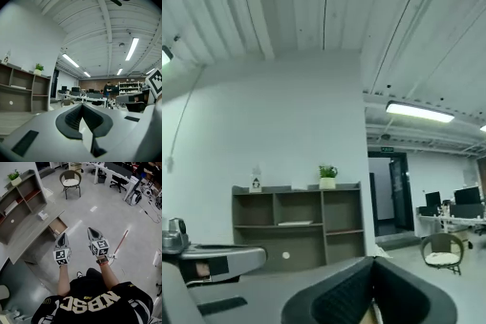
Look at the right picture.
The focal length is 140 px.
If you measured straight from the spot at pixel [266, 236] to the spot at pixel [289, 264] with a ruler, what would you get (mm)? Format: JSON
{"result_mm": 243}
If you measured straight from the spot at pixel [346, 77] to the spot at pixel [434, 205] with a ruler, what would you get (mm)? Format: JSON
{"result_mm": 2814}
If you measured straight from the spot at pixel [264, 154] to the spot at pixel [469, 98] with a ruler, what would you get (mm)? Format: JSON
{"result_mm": 2930}
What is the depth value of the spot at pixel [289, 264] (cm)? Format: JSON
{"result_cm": 86.9}
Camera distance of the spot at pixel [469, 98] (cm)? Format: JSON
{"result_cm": 154.3}
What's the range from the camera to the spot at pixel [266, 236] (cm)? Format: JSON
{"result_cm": 93.6}
